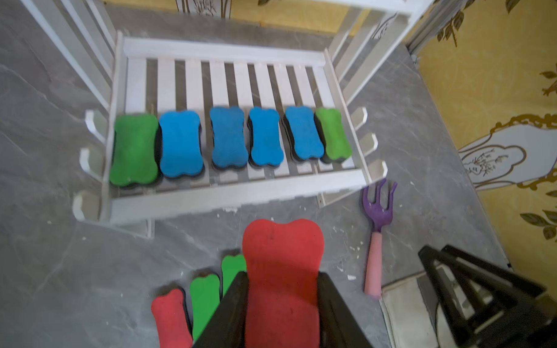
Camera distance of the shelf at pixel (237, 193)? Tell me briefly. Its depth is about 21.5 cm.
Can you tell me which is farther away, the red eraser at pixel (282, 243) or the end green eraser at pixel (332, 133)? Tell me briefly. The end green eraser, I'd say.
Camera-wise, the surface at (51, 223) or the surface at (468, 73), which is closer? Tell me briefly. It looks like the surface at (51, 223) is nearer.
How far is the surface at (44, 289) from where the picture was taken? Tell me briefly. About 26.0 cm from the camera.
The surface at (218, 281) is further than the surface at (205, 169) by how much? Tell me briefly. Something like 6.8 cm.
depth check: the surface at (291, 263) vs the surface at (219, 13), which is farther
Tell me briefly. That would be the surface at (219, 13).
